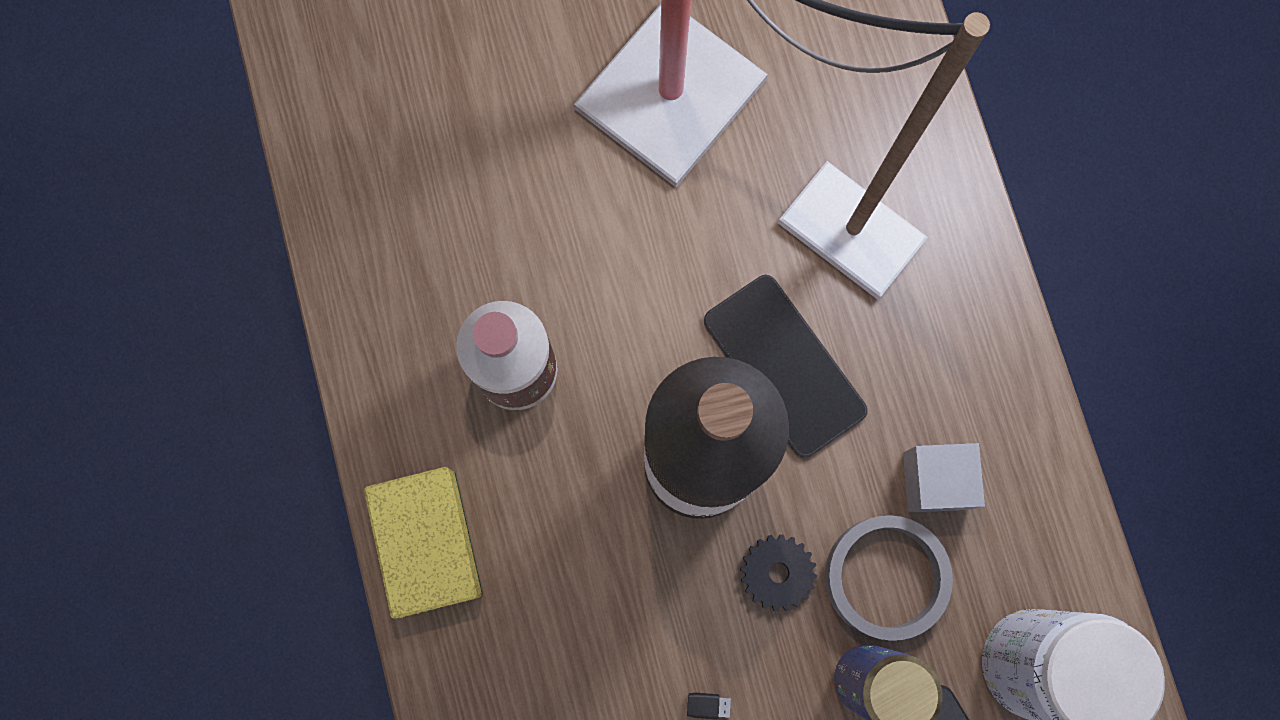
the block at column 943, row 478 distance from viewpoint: 92.2 centimeters.
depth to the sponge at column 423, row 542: 92.4 centimeters.
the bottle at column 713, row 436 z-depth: 67.2 centimeters.
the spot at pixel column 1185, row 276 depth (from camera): 184.5 centimeters.
